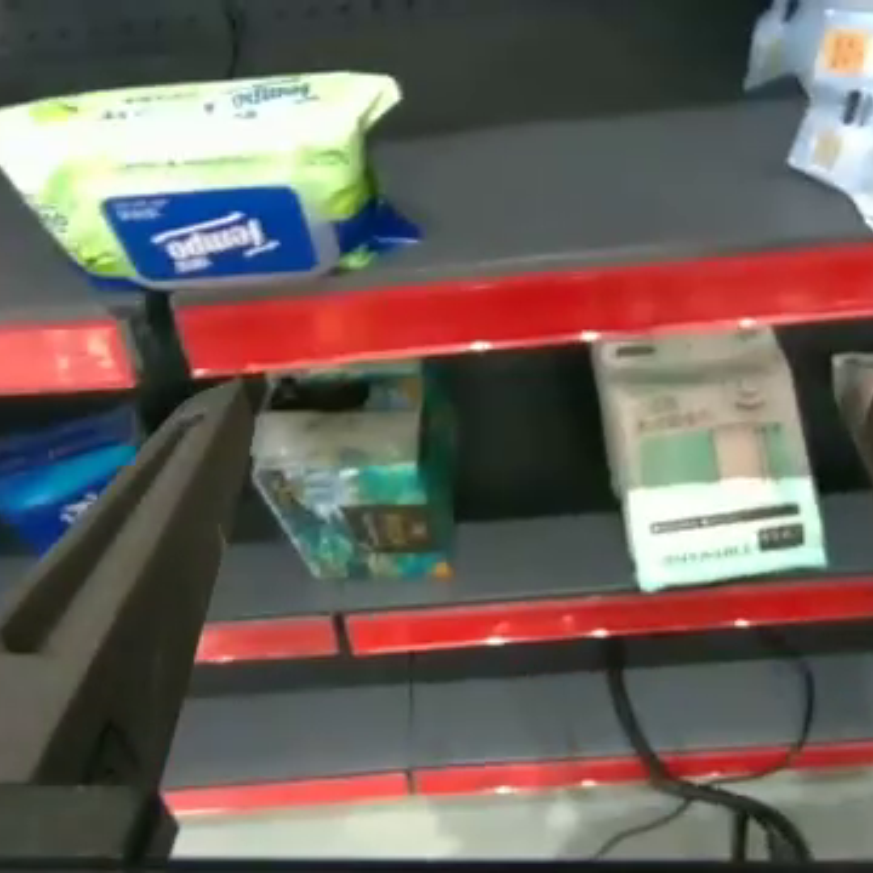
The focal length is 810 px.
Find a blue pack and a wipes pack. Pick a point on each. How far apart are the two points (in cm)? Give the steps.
Blue pack: pixel (44, 471), depth ≈ 70.5 cm
Wipes pack: pixel (195, 183), depth ≈ 37.3 cm
Offset across the image ≈ 29.6 cm
Depth offset = 70.5 − 37.3 = 33.2 cm
Straight-line distance = √(offset across the image² + depth offset²) = √(29.6² + 33.2²) = 44.5 cm
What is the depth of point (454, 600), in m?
0.740
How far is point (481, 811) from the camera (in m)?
1.089
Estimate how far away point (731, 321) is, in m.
0.439
